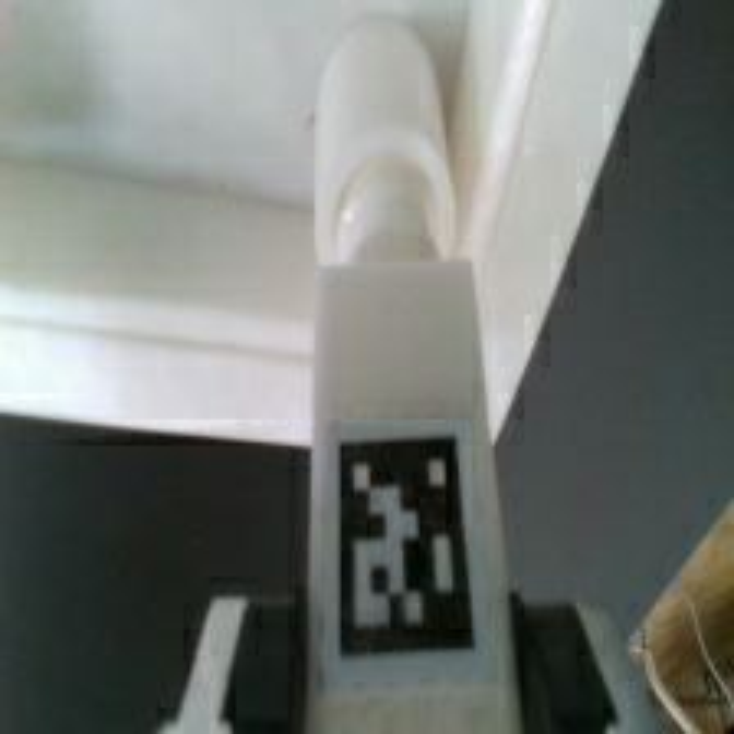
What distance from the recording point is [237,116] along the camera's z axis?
0.442 ft

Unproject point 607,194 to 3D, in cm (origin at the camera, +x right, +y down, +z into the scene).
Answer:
(7.2, -2.9, 15.9)

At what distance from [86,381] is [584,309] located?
155 millimetres

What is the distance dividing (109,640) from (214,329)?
173mm

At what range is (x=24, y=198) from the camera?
13.0cm

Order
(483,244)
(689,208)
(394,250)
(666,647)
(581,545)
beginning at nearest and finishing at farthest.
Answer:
(394,250), (483,244), (689,208), (581,545), (666,647)

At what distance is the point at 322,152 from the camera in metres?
0.120

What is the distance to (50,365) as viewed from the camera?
0.427ft

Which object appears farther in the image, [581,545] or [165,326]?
[581,545]

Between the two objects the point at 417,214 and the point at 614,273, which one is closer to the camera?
the point at 417,214

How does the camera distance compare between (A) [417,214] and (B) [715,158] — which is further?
(B) [715,158]

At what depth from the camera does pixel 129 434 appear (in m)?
0.190

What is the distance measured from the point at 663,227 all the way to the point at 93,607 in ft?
0.820

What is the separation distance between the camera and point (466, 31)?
0.130 m

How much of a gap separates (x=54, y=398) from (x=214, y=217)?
49mm

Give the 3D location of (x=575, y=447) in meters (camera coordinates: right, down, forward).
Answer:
(0.084, 0.020, 0.215)

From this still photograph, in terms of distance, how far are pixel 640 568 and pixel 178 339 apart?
0.237 metres

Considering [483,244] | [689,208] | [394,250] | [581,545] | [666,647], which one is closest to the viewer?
[394,250]

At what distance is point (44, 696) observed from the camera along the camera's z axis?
27.4cm

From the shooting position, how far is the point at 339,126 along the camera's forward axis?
0.118m

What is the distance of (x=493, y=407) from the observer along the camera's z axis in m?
0.154

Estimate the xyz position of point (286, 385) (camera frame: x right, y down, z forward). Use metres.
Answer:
(-0.023, 0.004, 0.141)

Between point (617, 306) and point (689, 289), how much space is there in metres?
0.025
